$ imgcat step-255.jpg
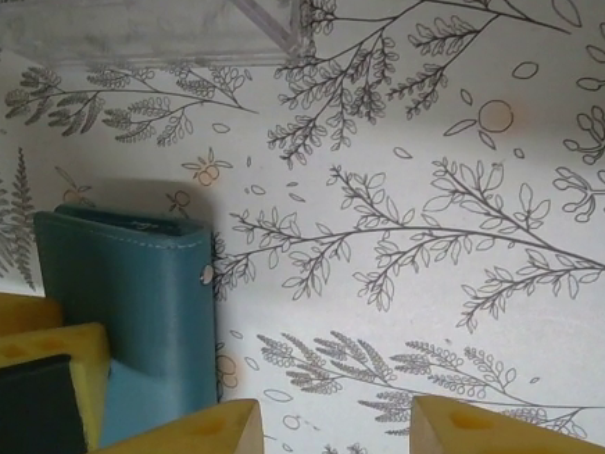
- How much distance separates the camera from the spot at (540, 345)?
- ~15.5 centimetres
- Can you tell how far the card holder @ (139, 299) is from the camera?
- ~18.1 centimetres
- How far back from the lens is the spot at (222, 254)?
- ~19.3 centimetres
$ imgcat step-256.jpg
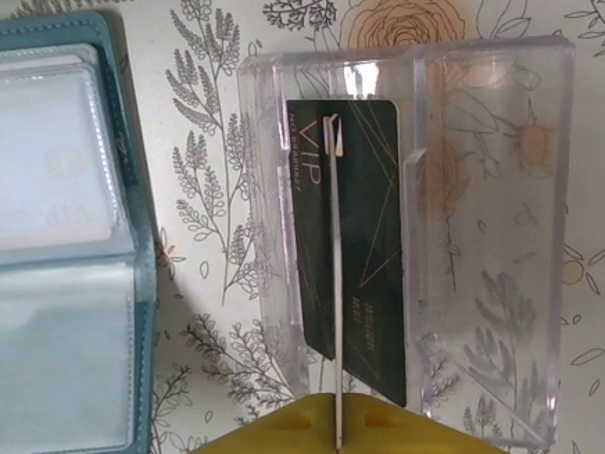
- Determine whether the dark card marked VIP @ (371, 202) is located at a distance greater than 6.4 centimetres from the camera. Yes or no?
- Yes
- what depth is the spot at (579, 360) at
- ~19.8 centimetres
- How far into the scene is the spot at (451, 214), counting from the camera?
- ~18.6 centimetres
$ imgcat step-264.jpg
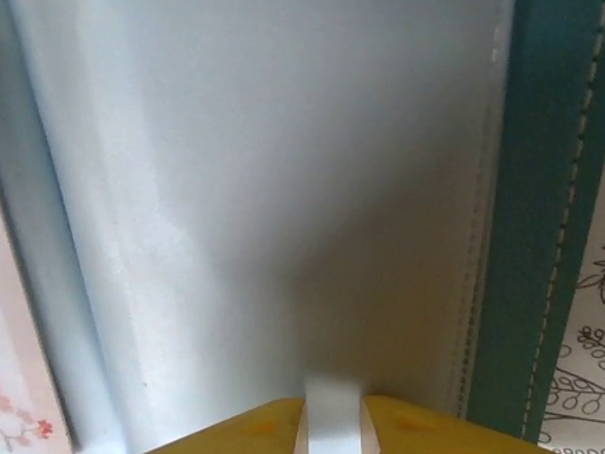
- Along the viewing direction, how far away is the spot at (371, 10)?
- ~6.0 centimetres
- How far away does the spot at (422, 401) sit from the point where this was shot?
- ~8.8 centimetres
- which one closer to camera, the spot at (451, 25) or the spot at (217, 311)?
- The spot at (451, 25)
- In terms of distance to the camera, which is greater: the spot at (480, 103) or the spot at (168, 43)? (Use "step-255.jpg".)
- The spot at (168, 43)
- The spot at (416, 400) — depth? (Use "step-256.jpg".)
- ~15.3 centimetres
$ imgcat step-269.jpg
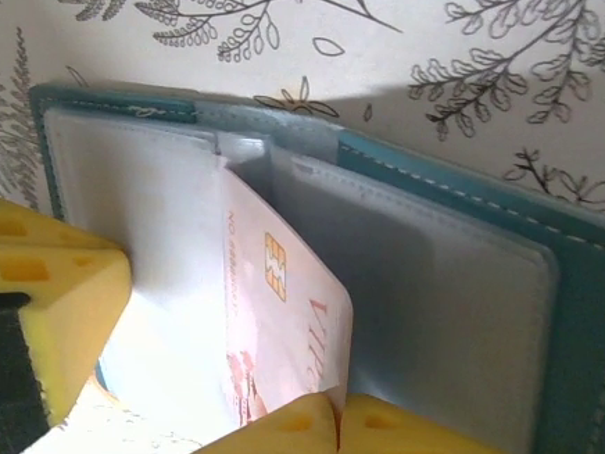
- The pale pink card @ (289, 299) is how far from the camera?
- ~10.6 centimetres
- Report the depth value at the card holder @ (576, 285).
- ~9.3 centimetres
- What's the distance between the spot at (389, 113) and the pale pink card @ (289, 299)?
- ~4.0 centimetres
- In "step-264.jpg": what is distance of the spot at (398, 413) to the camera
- ~8.2 centimetres
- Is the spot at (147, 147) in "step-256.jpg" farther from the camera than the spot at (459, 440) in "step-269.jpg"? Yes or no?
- Yes
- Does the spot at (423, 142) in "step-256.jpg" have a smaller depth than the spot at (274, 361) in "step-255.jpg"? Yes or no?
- Yes
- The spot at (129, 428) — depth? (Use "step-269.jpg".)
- ~20.2 centimetres
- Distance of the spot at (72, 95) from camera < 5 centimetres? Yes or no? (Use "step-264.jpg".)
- No
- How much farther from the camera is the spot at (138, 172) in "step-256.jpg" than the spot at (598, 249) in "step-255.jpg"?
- 4.8 centimetres
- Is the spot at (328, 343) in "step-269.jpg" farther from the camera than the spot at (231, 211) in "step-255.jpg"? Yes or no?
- No
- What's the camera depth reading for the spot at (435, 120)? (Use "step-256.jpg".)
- ~17.8 centimetres
